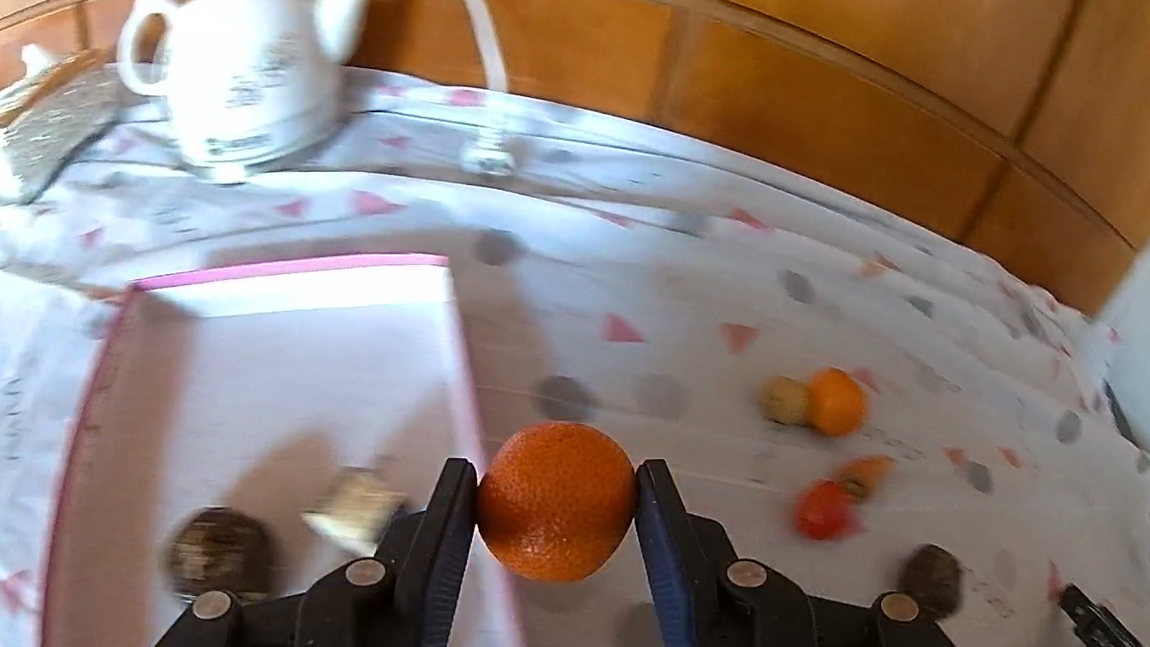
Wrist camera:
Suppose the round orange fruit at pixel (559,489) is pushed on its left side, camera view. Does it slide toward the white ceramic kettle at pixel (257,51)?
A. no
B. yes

A.

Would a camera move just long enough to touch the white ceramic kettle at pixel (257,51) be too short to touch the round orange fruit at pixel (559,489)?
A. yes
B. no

B.

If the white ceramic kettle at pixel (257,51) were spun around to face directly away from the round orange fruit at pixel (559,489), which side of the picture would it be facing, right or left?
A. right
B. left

B.

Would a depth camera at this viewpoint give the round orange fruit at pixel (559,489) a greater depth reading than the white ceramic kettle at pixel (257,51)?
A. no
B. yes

A.

